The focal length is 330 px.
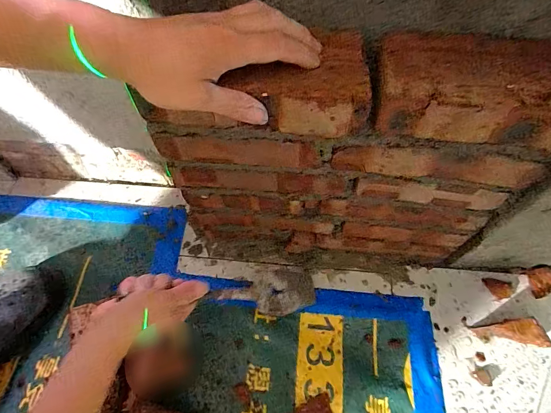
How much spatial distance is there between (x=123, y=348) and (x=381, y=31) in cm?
42.3

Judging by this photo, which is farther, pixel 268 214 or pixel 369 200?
pixel 268 214

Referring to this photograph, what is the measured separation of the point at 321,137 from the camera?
1.047 ft

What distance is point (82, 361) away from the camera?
341 mm

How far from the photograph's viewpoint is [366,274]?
21.76 inches

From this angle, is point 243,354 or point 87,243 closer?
point 243,354

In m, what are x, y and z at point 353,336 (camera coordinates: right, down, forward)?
(0.119, 0.199, 0.498)

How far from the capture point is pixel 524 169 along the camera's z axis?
0.322 meters

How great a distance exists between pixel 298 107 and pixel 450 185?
200mm

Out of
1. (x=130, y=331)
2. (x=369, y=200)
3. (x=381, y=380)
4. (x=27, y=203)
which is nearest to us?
(x=130, y=331)

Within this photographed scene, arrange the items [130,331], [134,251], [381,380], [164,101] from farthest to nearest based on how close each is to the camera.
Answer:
[134,251]
[381,380]
[130,331]
[164,101]

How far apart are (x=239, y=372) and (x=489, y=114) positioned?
1.482 feet

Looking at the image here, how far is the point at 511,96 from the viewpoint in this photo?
271mm

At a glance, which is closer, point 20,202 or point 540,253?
point 540,253

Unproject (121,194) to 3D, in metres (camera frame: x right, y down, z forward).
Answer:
(-0.307, -0.024, 0.653)

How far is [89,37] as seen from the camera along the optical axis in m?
0.235

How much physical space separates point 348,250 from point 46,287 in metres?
0.494

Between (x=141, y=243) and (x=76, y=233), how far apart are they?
13.0cm

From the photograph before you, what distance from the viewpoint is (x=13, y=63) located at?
0.230m

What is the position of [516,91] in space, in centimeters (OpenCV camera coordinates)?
(20.2, -9.7, 27.4)

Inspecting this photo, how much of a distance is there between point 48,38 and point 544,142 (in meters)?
0.405

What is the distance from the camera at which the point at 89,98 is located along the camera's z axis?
458 mm

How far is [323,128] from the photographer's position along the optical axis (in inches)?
12.12
